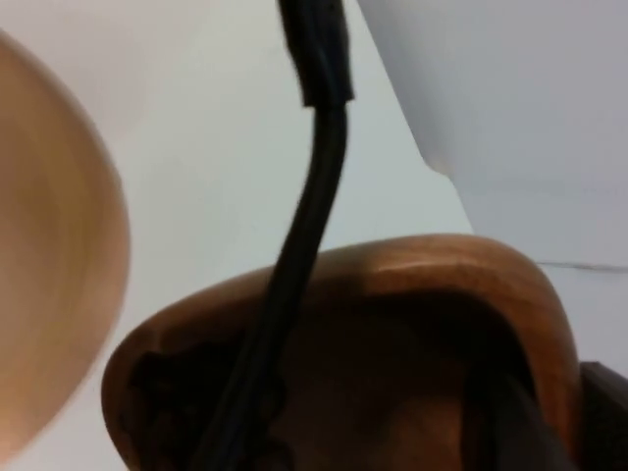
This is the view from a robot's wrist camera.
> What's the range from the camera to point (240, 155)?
406 mm
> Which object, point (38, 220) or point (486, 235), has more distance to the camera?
point (486, 235)
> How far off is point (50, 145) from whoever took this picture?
312 mm
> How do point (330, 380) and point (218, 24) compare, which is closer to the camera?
point (330, 380)
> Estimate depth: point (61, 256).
318 mm
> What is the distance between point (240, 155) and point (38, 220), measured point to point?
142 mm
